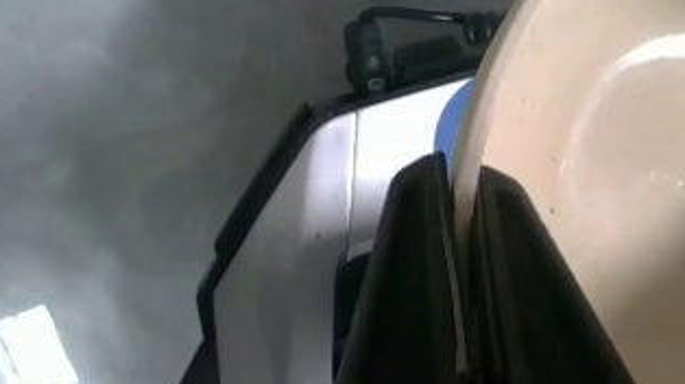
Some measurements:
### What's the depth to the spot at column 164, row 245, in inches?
28.7 inches

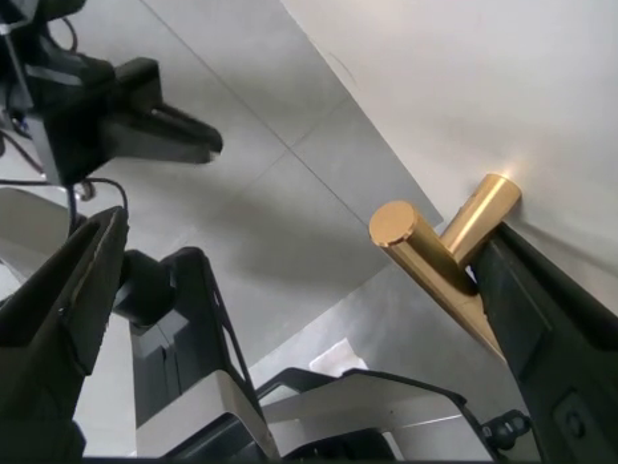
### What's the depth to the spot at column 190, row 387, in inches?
17.7 inches

